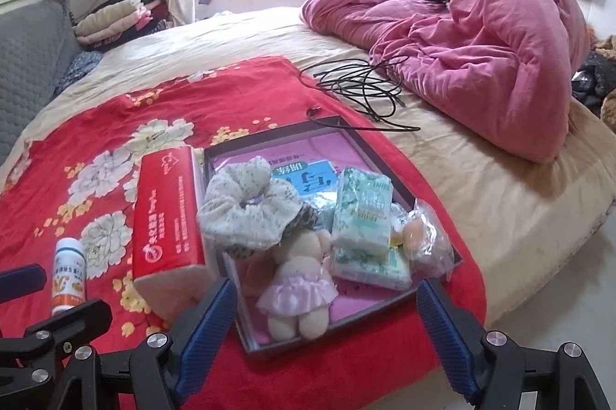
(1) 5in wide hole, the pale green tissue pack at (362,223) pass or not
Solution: Yes.
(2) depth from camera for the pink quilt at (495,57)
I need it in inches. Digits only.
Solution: 15.6
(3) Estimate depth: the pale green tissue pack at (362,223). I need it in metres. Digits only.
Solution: 0.252
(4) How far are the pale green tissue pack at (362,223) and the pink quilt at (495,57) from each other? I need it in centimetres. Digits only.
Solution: 41.5
